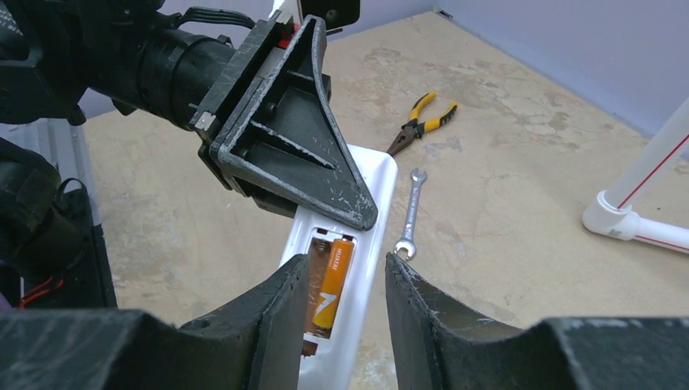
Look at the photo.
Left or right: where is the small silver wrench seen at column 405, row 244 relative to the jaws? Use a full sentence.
Relative to my fingers, the small silver wrench seen at column 405, row 244 is on my right.

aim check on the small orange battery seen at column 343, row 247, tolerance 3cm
Yes.

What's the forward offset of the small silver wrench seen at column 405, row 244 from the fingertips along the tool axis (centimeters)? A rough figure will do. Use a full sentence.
Along the tool axis, the small silver wrench seen at column 405, row 244 sits beyond the tool tip by 15cm.

